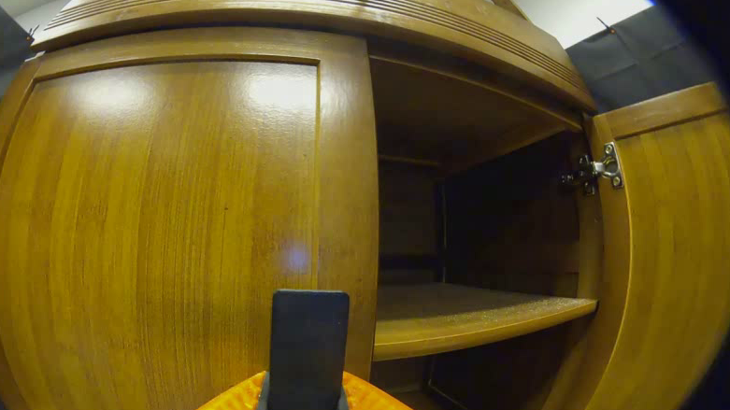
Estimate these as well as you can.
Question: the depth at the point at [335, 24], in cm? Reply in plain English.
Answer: Estimated at 17.3 centimeters.

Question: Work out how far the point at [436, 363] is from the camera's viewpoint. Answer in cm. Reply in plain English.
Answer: Looks like 53.2 centimeters.

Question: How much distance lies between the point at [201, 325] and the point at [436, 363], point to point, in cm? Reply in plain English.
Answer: ~56.6 centimeters

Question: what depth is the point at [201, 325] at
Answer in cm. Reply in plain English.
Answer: Looks like 11.8 centimeters.

